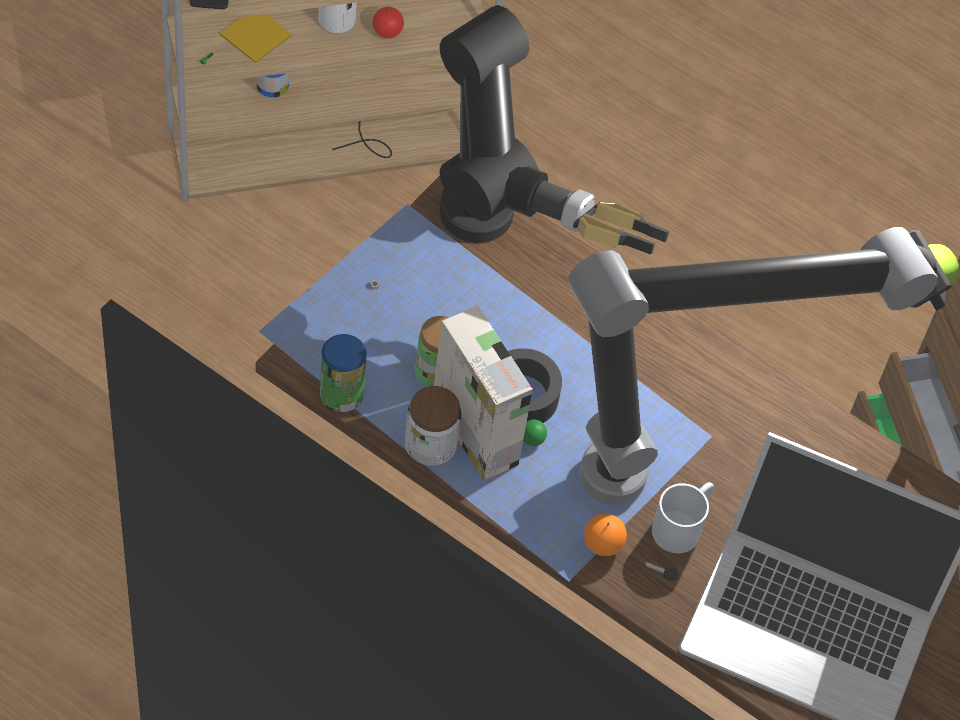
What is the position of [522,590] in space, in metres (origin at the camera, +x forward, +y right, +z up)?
(2.879, 0.052, -0.281)

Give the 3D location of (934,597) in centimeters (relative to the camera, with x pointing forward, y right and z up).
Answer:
(341.0, 65.5, -34.2)

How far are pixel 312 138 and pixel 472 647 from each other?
2132mm

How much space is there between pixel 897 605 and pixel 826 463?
0.836 ft

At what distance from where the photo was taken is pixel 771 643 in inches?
133.44

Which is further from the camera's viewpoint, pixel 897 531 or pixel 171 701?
pixel 171 701

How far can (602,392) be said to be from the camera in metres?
3.263

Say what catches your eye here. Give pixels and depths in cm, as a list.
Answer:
- box [483,391]: 335.5 cm
- laptop [825,585]: 344.8 cm

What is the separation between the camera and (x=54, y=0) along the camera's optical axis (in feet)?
16.869

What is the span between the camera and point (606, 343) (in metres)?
3.126

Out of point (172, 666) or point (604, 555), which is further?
point (172, 666)

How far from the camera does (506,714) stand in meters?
3.125

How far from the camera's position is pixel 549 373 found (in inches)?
140.38

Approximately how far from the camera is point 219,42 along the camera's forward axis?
462.8cm

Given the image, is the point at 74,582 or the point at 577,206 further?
the point at 74,582

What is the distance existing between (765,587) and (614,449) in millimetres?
301

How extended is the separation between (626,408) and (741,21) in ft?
7.118

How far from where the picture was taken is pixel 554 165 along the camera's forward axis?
5006 mm
